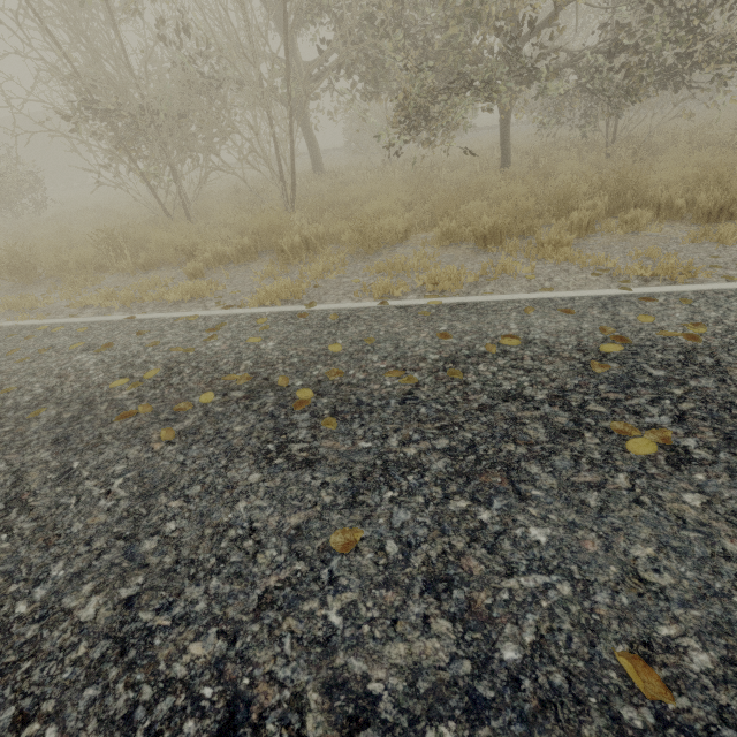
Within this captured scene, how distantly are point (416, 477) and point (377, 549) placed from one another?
0.41 m

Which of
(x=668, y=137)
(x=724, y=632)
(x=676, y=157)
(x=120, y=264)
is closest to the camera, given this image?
(x=724, y=632)

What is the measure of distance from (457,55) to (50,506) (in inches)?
393

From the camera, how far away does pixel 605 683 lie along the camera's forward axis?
1086 mm

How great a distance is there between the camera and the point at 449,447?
195cm

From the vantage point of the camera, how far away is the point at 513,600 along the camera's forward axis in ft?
4.27

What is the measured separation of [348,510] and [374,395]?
89 centimetres

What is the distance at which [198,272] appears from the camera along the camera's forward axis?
20.0 ft

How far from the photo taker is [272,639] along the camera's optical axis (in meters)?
1.29

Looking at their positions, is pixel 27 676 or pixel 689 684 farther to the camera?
pixel 27 676

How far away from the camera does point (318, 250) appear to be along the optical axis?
633 cm

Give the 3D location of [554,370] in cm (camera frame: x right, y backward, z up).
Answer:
(123, -244, -1)

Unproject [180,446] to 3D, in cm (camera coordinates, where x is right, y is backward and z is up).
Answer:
(-114, -223, -47)

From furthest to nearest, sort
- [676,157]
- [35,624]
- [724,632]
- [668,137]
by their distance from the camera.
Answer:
[668,137] → [676,157] → [35,624] → [724,632]

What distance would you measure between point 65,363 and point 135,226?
6.23 metres

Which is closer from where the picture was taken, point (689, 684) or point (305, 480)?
point (689, 684)

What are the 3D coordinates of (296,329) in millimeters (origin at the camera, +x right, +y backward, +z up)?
(-691, -3537, 370)

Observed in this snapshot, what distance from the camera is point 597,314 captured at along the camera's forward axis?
3064 millimetres

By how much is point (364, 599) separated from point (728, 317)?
330cm

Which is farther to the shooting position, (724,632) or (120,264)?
(120,264)

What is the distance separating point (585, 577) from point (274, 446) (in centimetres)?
158

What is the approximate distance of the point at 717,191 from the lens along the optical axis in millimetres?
5418

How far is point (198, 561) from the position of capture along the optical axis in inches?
62.1
